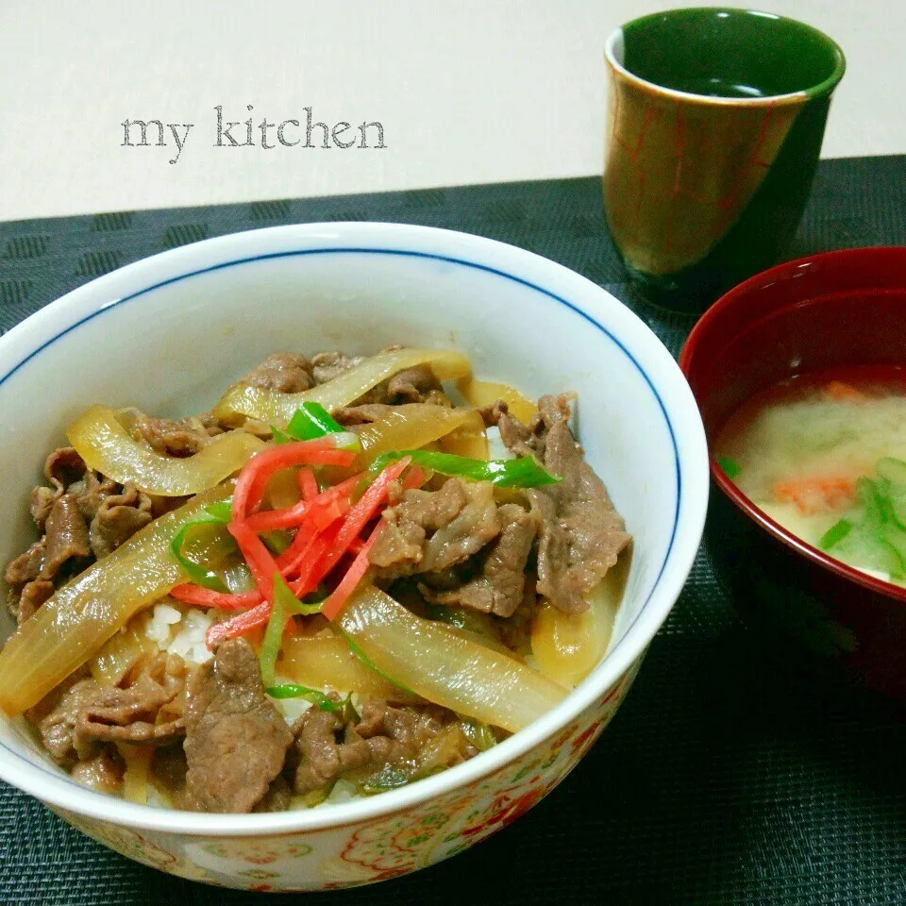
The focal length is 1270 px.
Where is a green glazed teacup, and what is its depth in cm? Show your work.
Pixel: (712, 144)
Opposite edges: (669, 303), (748, 11)
Size in pixels = √((748 − 669)² + (303 − 11)²) = 302 px
True size ≈ 8.8 cm
Distance from the camera = focal length × true size / size in pixels = 1270 × 8.8 / 302 = 37.0 cm
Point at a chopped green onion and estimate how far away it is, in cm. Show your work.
Pixel: (477, 467)
Opposite edges: (377, 458), (562, 478)
Size in pixels = √((562 − 377)² + (478 − 458)²) = 186 px
True size ≈ 4.0 cm
Distance from the camera = focal length × true size / size in pixels = 1270 × 4.0 / 186 = 27.3 cm
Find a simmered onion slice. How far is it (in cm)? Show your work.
Pixel: (447, 664)
Opposite edges: (343, 612), (544, 712)
Size in pixels = √((544 − 343)² + (712 − 612)²) = 225 px
True size ≈ 4.4 cm
Distance from the camera = focal length × true size / size in pixels = 1270 × 4.4 / 225 = 24.8 cm
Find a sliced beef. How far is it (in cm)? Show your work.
Pixel: (573, 517)
Opposite edges: (560, 402), (582, 610)
Size in pixels = √((582 − 560)² + (610 − 402)²) = 209 px
True size ≈ 4.5 cm
Distance from the camera = focal length × true size / size in pixels = 1270 × 4.5 / 209 = 27.3 cm
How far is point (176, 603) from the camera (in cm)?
27.3
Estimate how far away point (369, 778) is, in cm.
24.8
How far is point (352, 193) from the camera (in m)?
0.476
